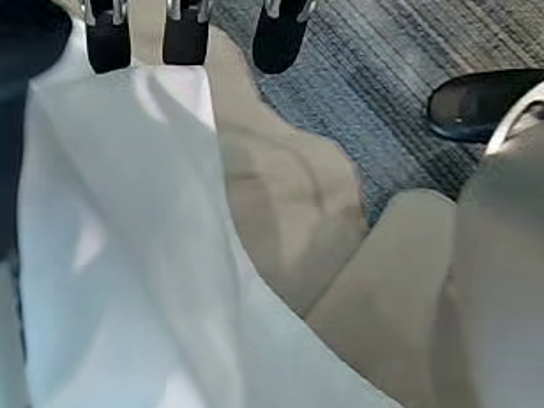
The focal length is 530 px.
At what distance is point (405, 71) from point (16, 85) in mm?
574

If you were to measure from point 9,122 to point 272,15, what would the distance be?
0.121 m

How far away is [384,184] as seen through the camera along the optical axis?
0.604 meters

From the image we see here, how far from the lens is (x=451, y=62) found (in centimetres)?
58.2

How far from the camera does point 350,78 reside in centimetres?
59.9

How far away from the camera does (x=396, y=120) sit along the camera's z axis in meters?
0.595

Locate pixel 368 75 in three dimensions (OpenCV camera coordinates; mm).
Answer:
(97, -136, 596)

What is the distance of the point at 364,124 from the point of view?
23.69 inches

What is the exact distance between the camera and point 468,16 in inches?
22.62

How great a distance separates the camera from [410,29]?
586mm

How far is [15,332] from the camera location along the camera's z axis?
7.0 centimetres

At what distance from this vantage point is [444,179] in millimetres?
591

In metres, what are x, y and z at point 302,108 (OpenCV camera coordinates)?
(0.032, -0.106, 0.612)

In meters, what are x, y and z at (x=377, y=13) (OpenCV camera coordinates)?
(0.105, -0.198, 0.590)
